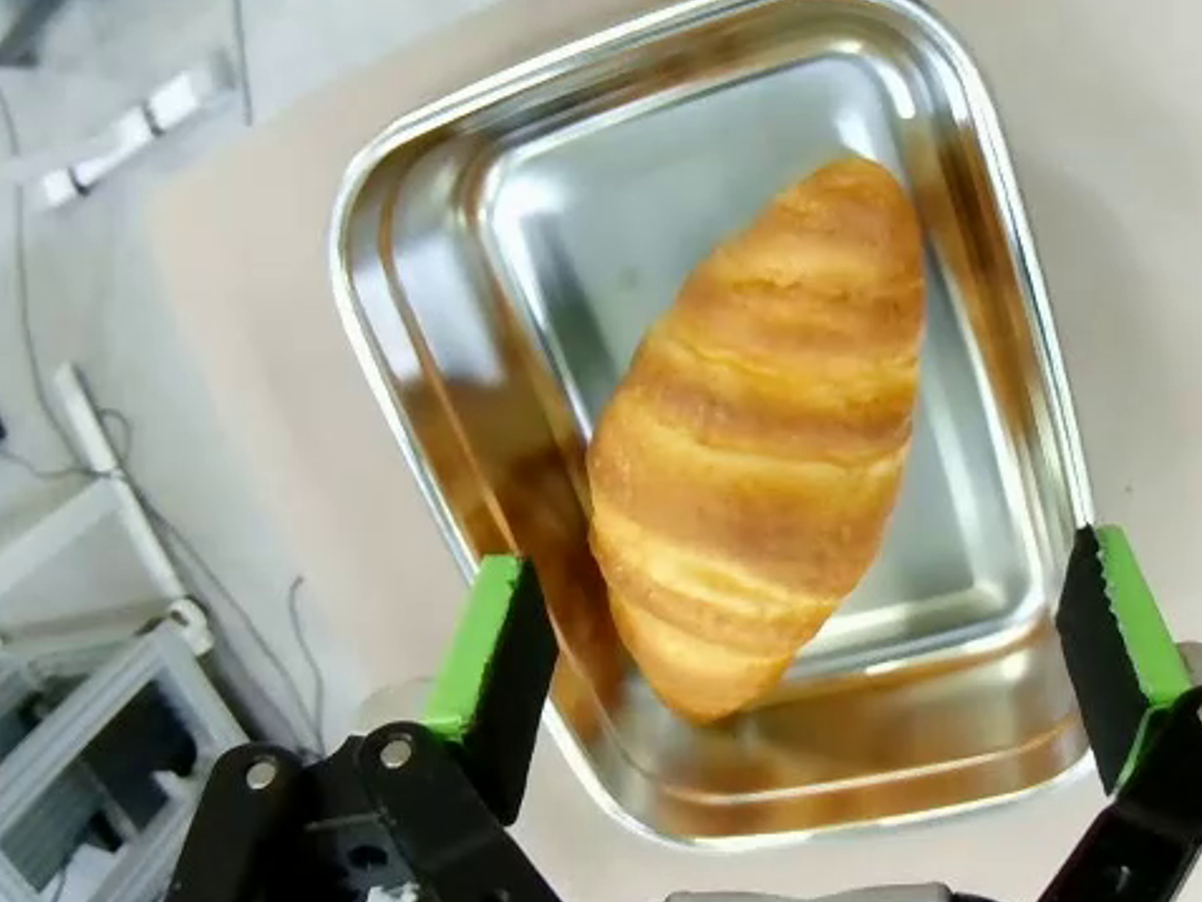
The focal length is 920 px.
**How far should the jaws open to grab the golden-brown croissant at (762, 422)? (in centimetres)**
Approx. 6.2 cm

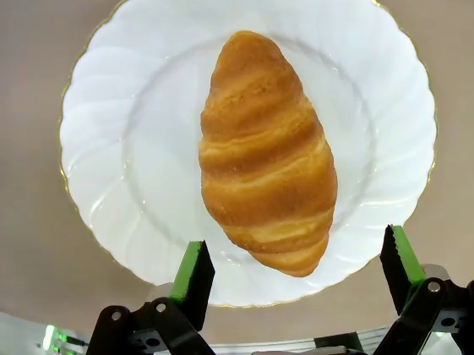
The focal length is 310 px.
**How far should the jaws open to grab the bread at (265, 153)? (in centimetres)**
Approx. 6.5 cm

